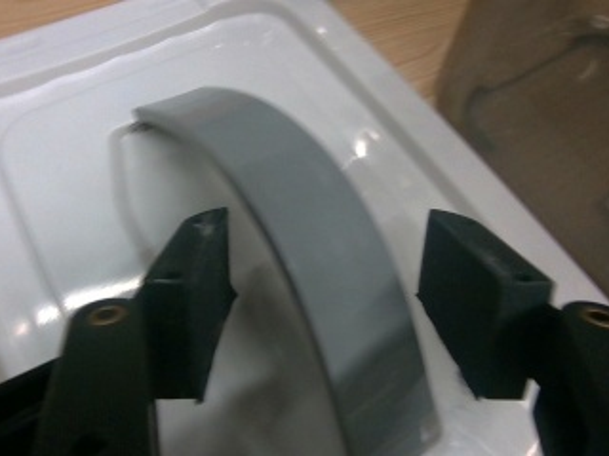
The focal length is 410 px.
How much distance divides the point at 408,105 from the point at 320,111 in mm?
36

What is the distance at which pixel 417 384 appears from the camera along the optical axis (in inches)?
3.54

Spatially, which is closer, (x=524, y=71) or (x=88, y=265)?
(x=88, y=265)

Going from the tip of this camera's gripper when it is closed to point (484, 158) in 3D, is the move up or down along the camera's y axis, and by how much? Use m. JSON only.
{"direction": "up", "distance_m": 0.033}

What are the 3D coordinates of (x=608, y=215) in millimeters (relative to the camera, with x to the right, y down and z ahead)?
(110, -4, 153)

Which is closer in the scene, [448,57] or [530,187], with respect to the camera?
[530,187]

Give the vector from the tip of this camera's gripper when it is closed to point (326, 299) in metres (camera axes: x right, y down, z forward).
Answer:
(-0.002, 0.007, -0.033)

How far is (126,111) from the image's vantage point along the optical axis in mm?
146

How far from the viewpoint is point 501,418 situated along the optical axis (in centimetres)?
10.9

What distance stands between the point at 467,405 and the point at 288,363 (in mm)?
53

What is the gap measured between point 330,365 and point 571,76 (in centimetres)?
17.8

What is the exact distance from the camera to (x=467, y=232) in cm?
8.8

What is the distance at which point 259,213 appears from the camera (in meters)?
0.082

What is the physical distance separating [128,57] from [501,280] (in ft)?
0.498

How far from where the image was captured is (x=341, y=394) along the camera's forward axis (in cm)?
7.8

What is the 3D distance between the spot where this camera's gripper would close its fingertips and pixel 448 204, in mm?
59

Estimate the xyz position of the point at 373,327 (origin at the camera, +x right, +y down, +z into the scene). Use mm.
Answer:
(14, 20, 84)

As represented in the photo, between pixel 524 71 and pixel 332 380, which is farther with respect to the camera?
pixel 524 71

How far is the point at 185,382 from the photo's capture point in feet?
0.237

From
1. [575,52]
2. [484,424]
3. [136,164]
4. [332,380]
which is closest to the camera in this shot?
[332,380]

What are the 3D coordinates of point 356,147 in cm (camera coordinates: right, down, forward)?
(1.9, -3.0, 15.3)

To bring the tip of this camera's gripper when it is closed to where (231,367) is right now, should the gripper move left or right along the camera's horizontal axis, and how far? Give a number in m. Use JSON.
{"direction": "left", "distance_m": 0.026}

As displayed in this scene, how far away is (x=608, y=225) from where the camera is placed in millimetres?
151

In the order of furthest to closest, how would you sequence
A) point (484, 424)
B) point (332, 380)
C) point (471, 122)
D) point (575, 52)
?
point (575, 52), point (471, 122), point (484, 424), point (332, 380)

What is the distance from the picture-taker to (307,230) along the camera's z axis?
8.3 centimetres

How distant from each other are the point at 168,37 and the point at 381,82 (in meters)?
0.088

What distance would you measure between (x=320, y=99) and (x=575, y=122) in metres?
0.105
